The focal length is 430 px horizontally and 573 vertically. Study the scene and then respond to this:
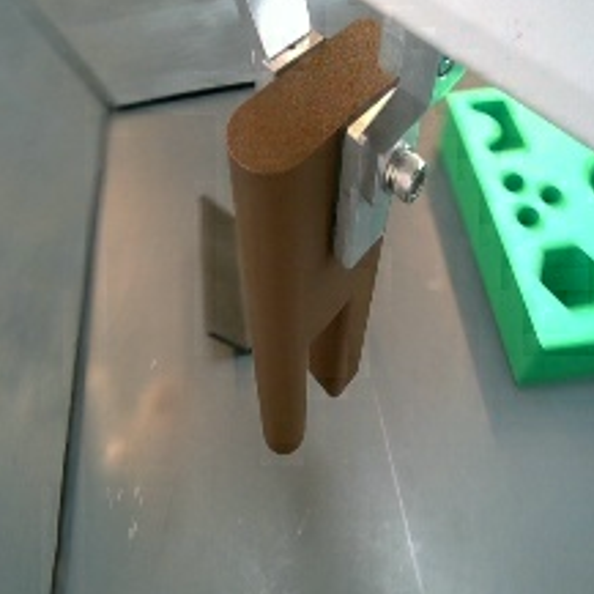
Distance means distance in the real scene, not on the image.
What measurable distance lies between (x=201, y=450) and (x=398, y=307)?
7.61 inches

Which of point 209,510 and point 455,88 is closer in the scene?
point 209,510

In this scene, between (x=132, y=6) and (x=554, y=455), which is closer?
(x=554, y=455)

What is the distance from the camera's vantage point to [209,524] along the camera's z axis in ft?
1.027

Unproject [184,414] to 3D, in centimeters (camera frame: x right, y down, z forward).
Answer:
(-9.2, 7.2, 35.1)

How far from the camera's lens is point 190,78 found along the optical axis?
531 millimetres

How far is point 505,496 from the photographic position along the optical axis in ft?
1.025

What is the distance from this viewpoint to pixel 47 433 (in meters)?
0.328

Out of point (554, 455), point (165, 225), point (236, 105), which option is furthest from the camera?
point (236, 105)

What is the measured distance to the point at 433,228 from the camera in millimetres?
428

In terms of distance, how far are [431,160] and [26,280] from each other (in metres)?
0.409

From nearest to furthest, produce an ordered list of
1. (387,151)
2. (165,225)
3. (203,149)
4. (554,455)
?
(387,151) < (554,455) < (165,225) < (203,149)

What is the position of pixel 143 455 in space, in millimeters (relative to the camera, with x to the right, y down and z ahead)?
(-121, 94, 338)

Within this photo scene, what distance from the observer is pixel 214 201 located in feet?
1.500

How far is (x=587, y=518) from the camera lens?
0.304m

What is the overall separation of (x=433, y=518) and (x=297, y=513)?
0.099 metres

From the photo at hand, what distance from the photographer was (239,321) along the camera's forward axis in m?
0.375

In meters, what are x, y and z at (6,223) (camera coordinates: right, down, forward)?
(-0.256, -0.049, 0.374)

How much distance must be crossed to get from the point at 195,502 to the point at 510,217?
310mm

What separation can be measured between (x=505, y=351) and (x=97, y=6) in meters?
0.542

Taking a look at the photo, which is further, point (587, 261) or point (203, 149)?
point (203, 149)

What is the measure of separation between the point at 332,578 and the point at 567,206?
0.301m

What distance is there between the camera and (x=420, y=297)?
15.45 inches
